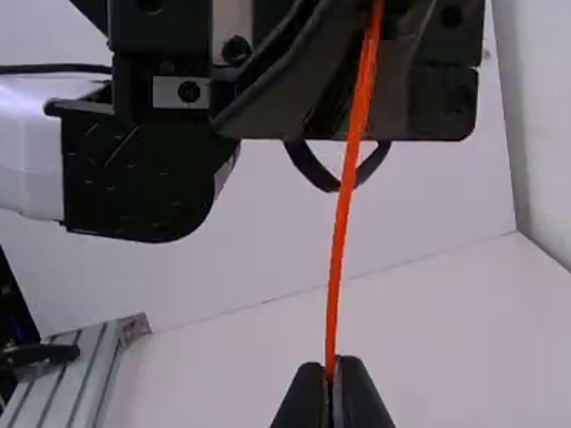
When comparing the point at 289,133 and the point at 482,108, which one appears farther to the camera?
the point at 482,108

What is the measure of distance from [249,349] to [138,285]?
0.667ft

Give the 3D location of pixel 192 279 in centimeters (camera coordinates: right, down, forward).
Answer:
(-13.9, 9.8, 86.9)

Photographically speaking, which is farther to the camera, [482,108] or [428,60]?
[482,108]

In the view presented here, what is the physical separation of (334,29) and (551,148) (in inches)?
31.33

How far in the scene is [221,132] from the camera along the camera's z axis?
0.132 metres

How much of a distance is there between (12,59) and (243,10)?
712 millimetres

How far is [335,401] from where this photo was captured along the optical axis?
77 millimetres

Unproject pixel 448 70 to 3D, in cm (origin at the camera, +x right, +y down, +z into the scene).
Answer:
(4.3, -3.8, 14.4)

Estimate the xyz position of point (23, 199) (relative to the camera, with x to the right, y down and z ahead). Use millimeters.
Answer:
(-110, -6, 246)

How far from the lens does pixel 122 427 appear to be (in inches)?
28.00

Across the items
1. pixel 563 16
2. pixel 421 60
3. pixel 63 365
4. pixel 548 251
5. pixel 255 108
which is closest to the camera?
pixel 255 108

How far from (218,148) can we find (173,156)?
0.060 feet

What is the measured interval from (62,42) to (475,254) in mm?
672

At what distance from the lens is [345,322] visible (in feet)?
2.610

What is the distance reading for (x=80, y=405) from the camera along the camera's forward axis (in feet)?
2.360

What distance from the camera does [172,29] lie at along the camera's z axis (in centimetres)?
14.2

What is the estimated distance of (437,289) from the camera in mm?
816

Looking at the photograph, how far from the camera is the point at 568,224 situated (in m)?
0.789

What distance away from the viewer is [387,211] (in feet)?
2.836

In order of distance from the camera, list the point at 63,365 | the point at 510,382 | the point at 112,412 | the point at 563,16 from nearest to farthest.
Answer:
1. the point at 510,382
2. the point at 563,16
3. the point at 112,412
4. the point at 63,365

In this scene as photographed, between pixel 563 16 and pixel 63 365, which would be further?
pixel 63 365

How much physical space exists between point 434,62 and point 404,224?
0.745m
